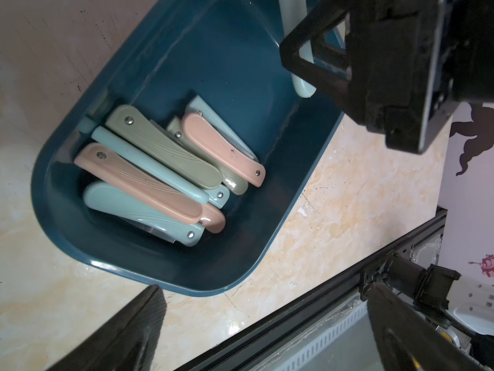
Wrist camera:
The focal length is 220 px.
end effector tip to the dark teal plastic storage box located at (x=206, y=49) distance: 19 cm
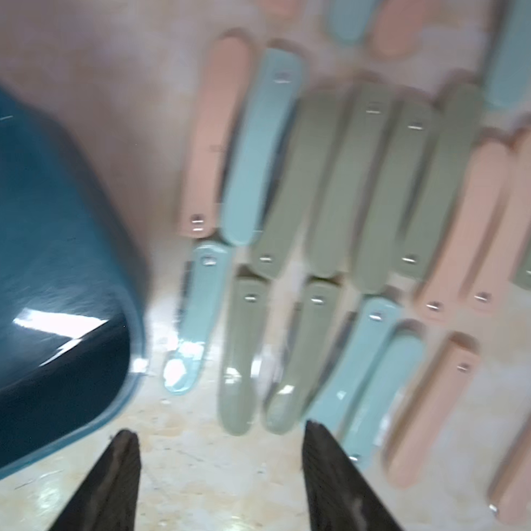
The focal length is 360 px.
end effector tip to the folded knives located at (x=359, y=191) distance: 15 cm
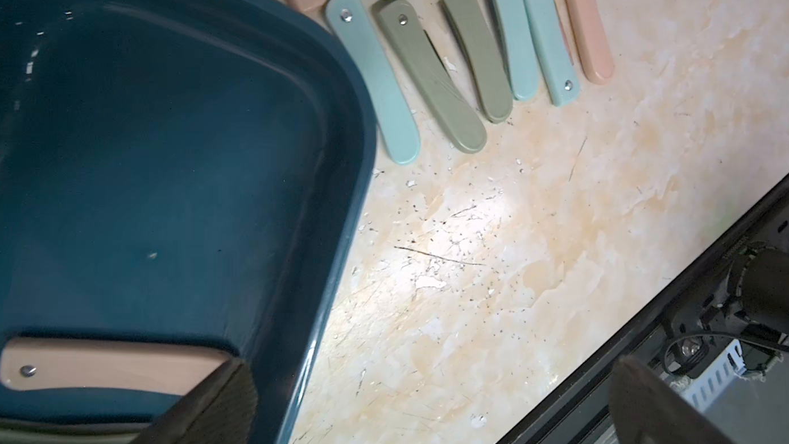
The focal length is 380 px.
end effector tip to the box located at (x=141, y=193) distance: 17 cm
